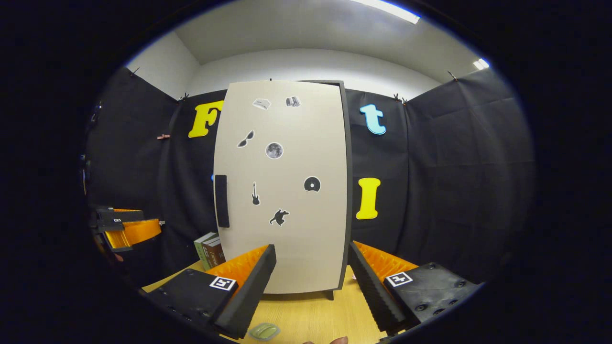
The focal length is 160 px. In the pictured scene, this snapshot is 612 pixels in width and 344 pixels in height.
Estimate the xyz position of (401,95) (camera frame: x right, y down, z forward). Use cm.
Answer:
(79.7, -76.8, 93.9)

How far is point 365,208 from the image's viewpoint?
83.8cm

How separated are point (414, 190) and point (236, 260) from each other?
3.488 feet

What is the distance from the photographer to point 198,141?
2.386 feet

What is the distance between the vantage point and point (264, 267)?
10.5 cm

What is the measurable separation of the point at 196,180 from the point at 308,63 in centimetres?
131.9

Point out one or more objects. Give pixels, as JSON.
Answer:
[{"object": "worktop", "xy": [311, 316]}, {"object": "cabinet door", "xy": [282, 186]}]

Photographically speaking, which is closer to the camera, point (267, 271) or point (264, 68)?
point (267, 271)

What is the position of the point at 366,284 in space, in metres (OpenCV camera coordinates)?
(0.042, 0.086, 0.076)

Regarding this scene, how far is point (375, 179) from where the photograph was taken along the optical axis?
0.851 m

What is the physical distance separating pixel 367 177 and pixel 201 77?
1.441 metres

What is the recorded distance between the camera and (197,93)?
0.716 m

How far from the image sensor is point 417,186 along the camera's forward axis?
0.824m

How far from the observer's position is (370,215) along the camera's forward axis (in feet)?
2.766

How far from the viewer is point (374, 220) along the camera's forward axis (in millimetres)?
846

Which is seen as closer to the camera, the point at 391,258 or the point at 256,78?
the point at 391,258

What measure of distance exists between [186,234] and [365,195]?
1119mm
